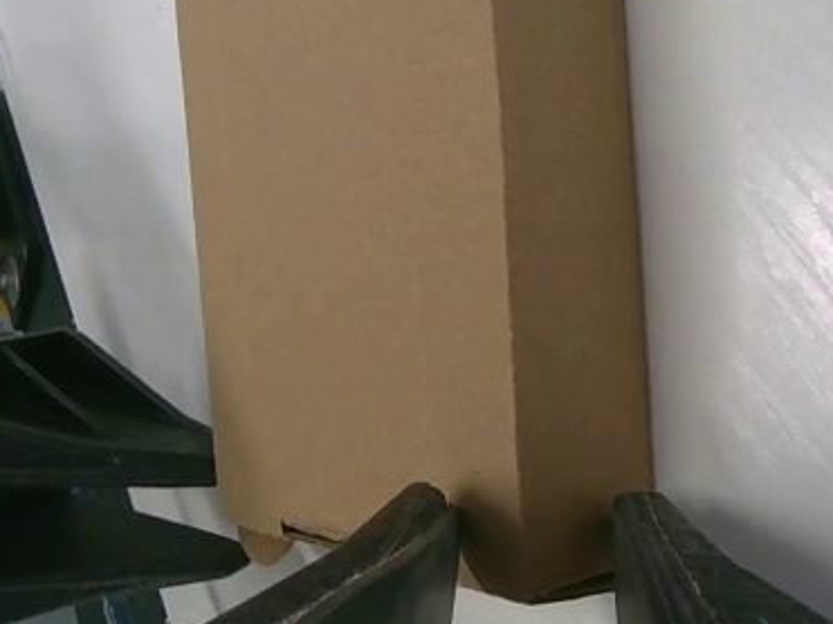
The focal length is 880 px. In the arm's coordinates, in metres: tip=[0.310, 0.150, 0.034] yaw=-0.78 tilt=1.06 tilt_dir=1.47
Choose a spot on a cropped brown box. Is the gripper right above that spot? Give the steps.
Cropped brown box: pixel (400, 28)
Going straight down, the gripper lands at: (531, 503)
Error right in the image ≈ -0.029 m
Error up in the image ≈ 0.082 m
Image right, in the arm's axes = (cos(yaw), sin(yaw)) = (cos(-0.78), sin(-0.78)) = (0.711, -0.703)
Image up, in the arm's axes = (-sin(yaw), cos(yaw)) = (0.703, 0.711)
Move = error right · image right + error up · image up = -0.029 · (0.711, -0.703) + 0.082 · (0.703, 0.711) = (0.037, 0.079) m
Target = tip + move = (0.310, 0.150) + (0.037, 0.079) = (0.347, 0.229) m
Length of the move = √(0.037² + 0.079²) = 0.087 m
Lined up (within 0.02 m)? 0.087 ≥ 0.02, so no
